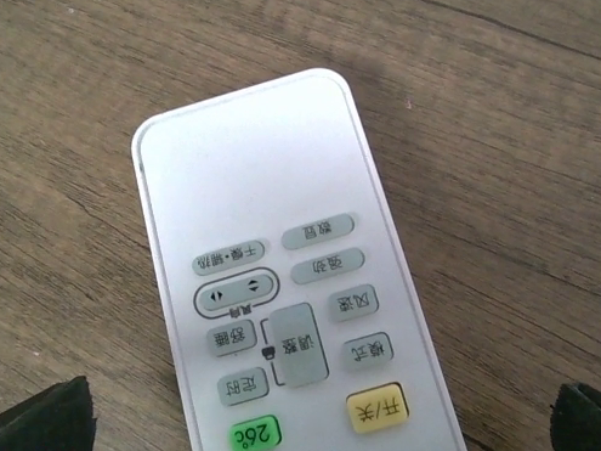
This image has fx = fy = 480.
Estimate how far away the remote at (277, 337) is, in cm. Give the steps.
True size ≈ 5.4 cm
Endpoints: (176, 368), (416, 295)
Size in the image = √((416 − 176)² + (368 − 295)²) = 251 px
Depth = focal length × true size ÷ size in the image = 480 × 5.4 ÷ 251 = 10.3 cm
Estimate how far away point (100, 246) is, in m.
0.125
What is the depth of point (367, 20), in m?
0.133
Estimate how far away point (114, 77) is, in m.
0.135
